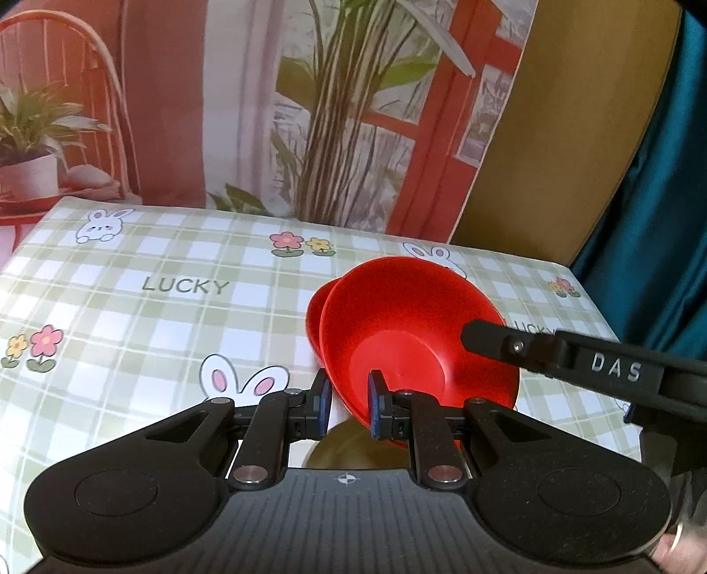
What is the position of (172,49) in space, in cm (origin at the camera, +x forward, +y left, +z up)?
(24.8, 18.9, 26.7)

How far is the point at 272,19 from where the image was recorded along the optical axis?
24.7cm

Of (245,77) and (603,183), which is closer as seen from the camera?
(245,77)

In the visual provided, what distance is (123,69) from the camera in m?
0.25

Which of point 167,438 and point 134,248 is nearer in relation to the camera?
point 167,438

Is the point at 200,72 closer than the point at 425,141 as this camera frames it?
Yes

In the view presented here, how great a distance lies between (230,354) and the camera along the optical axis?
0.24 m

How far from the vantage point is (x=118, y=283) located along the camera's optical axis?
258 millimetres

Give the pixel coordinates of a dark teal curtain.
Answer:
(654, 186)

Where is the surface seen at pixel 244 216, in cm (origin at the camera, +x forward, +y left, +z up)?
(38.5, 12.5, 9.6)

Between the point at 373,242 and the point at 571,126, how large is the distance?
1.151 feet

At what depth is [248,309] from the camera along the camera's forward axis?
277 millimetres

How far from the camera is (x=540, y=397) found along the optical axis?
28.1 centimetres

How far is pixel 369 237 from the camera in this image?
16.20 inches

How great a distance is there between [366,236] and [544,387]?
275 mm

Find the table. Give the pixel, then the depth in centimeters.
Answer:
(133, 318), 23.6 centimeters

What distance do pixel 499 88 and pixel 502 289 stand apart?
0.26 metres

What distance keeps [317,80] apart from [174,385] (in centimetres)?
33.0

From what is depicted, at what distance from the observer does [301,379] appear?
240 mm
